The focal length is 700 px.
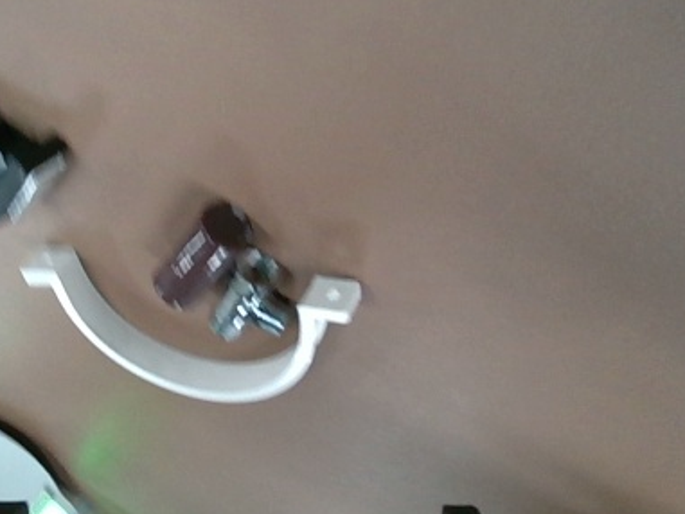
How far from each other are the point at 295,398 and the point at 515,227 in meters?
0.189

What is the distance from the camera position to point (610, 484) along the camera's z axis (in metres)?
0.411

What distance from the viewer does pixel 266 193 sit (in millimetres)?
337

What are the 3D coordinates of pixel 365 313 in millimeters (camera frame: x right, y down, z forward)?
(12, 30, 372)

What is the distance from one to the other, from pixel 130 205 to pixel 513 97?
20.2 cm

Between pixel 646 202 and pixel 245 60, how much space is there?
6.85 inches

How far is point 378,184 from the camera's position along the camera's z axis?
0.318 m

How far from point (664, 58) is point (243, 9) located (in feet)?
0.514

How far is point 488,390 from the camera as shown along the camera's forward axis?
0.386 meters

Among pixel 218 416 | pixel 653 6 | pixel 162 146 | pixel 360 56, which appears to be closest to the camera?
pixel 653 6

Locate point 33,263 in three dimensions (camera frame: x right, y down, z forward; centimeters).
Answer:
(-18.1, 0.4, 39.3)

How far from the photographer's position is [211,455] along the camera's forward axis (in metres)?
0.507

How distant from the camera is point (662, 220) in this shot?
11.64 inches

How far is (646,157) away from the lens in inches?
11.04

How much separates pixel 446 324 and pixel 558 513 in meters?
0.169

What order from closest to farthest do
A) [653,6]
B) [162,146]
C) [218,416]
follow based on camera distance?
[653,6], [162,146], [218,416]

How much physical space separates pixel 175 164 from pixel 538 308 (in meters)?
0.189

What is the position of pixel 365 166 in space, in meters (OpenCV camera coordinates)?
(0.010, -0.040, 0.314)

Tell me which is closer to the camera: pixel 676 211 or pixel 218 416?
pixel 676 211

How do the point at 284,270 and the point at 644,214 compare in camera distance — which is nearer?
the point at 644,214

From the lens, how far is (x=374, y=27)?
273mm

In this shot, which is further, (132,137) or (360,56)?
(132,137)

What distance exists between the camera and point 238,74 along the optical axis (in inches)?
11.80
